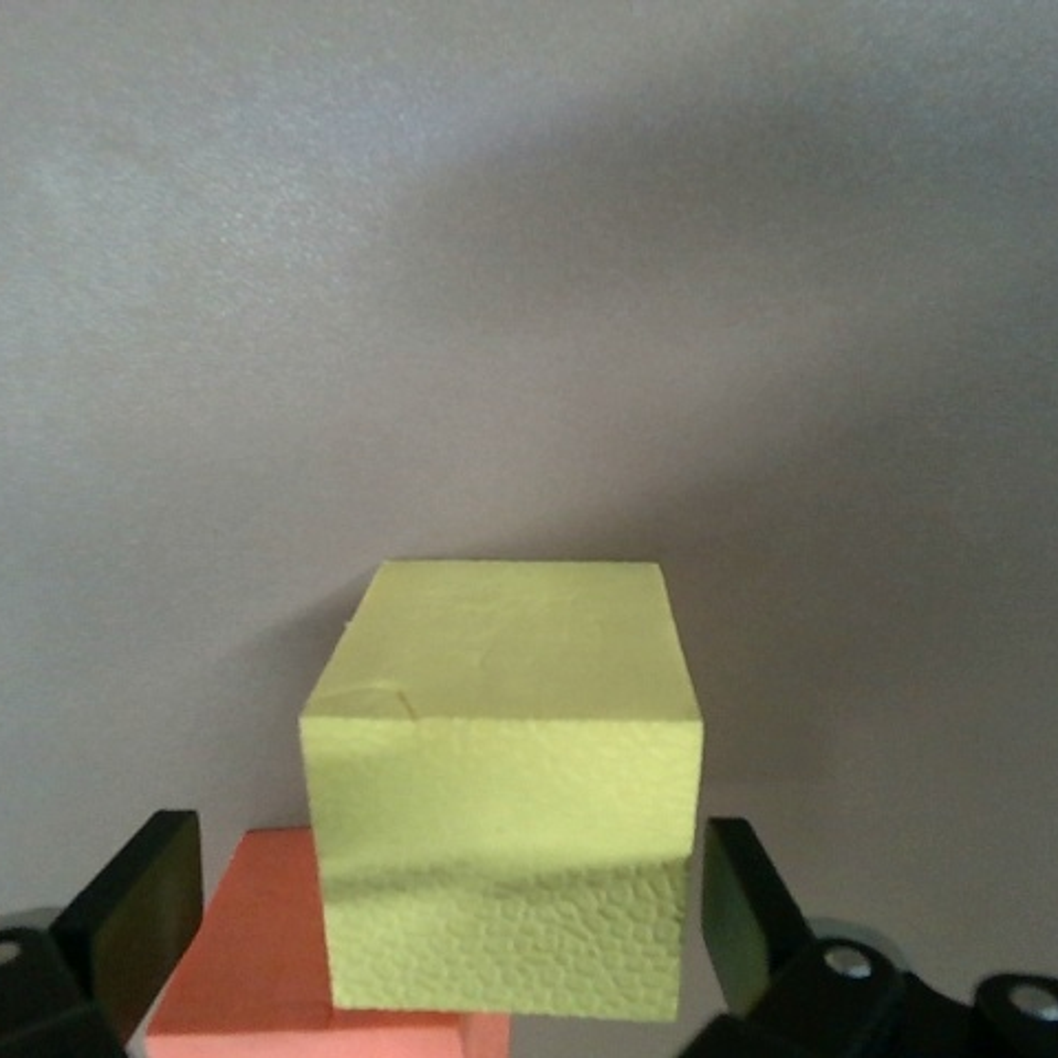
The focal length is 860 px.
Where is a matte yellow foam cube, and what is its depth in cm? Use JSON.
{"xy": [503, 721], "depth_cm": 12.5}
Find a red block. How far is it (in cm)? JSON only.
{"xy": [247, 990], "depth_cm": 16.7}
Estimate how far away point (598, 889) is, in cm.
13.4
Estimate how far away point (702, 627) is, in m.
0.187
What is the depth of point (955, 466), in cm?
17.2
